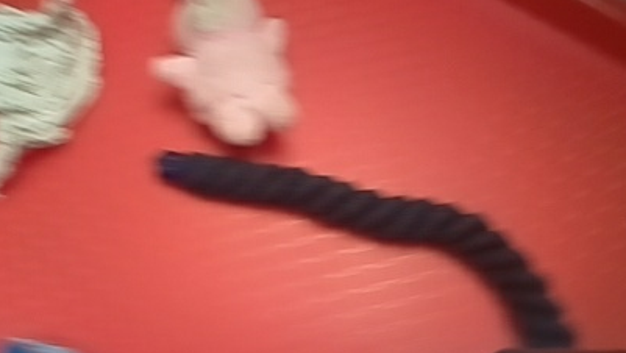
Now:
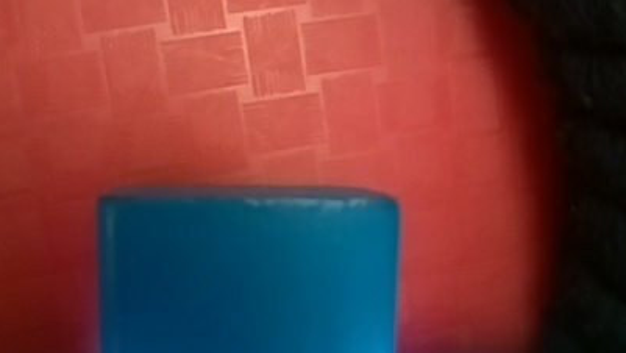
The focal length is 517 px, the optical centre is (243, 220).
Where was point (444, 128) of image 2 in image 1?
[476, 316]
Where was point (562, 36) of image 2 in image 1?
[506, 285]
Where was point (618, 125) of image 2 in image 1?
[531, 310]
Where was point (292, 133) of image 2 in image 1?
[425, 324]
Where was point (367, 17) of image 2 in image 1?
[443, 284]
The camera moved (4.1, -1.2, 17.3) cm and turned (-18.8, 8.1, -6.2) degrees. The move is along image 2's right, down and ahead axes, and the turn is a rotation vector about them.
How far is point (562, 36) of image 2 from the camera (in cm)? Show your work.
Same point in image 1: (506, 285)
Lens distortion: too large to triangulate
Depth by eye ≈ 6.9 cm
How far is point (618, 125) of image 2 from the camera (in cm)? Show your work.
Same point in image 1: (531, 310)
Lens distortion: too large to triangulate
Depth by eye ≈ 6.9 cm
